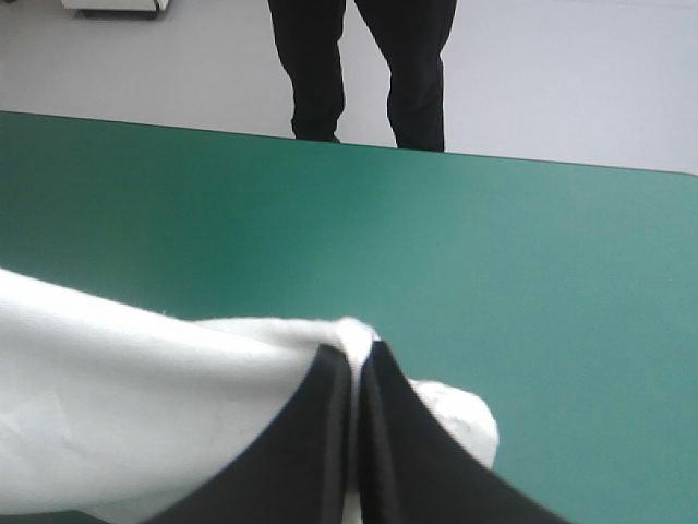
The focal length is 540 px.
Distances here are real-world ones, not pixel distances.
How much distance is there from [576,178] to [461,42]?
4.315 ft

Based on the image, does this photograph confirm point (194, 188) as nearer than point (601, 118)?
Yes

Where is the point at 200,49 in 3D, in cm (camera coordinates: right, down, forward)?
(-55.3, -70.0, 203.0)

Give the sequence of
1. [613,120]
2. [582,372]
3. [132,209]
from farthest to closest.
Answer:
[613,120] > [132,209] > [582,372]

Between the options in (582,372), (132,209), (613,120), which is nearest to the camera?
(582,372)

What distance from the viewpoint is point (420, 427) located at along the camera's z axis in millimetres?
83

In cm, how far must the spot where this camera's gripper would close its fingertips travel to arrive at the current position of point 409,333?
41.8

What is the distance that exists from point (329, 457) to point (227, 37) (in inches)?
85.99

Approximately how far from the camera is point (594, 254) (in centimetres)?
57.4

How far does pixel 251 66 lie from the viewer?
1965 mm

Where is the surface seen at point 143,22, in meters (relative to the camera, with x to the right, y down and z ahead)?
(-0.804, -0.842, 2.138)

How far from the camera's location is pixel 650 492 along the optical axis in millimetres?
444

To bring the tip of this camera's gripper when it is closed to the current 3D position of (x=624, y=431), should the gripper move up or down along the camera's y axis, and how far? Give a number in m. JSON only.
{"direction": "down", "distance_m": 0.137}

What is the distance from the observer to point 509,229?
1.956ft

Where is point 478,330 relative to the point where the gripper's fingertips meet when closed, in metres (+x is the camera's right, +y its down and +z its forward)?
(0.127, 0.060, 0.408)

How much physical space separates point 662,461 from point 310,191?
1.422ft

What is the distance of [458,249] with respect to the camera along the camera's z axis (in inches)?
23.02

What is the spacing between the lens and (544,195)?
62.1 cm

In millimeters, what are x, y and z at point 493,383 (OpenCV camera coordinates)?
(134, 136, 500)

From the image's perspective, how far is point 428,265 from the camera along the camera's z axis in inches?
22.63

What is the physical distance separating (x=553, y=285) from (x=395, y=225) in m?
0.18

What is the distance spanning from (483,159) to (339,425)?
606mm

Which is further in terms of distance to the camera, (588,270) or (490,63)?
(490,63)

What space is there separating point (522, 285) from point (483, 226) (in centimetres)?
8.1

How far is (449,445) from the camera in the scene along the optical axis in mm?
78

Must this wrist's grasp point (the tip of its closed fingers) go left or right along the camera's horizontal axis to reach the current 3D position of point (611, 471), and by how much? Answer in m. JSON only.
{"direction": "right", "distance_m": 0.219}

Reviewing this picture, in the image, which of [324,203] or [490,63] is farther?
[490,63]
